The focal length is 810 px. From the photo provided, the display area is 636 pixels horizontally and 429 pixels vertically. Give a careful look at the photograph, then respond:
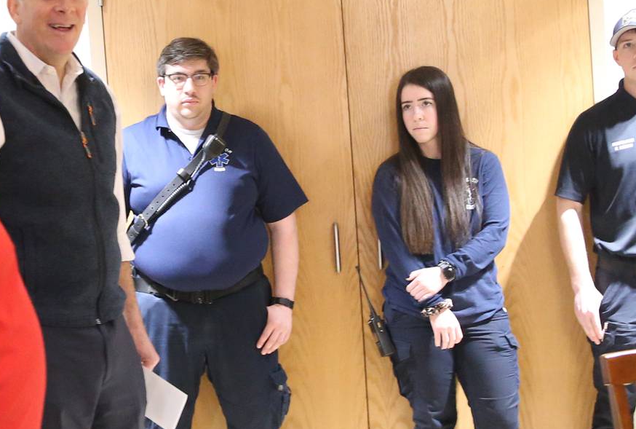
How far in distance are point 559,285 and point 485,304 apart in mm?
439

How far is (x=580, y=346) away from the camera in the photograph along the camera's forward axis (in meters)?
3.18

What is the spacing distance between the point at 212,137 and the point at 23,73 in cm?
100

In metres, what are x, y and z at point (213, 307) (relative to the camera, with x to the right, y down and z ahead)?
(-0.36, 0.32, 2.82)

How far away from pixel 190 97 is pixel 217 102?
0.31 metres

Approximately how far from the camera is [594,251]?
3113 mm

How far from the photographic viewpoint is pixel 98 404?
197cm

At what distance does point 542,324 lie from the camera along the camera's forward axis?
125 inches

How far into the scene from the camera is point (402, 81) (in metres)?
3.02

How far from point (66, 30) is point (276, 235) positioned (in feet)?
4.15

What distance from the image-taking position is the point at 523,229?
3.15 metres

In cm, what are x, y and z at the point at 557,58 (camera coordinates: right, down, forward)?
(90, -59, 310)

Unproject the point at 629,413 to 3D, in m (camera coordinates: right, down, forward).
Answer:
(0.71, 0.45, 1.92)

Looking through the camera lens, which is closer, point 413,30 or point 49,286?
point 49,286

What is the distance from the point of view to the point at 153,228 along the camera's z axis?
9.07 ft

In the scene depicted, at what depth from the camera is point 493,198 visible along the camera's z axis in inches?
115

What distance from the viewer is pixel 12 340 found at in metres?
1.22

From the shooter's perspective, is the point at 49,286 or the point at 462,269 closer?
the point at 49,286

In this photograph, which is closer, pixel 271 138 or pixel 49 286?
pixel 49 286

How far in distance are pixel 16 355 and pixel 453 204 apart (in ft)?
6.33

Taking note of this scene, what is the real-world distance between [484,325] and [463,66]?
3.16 ft
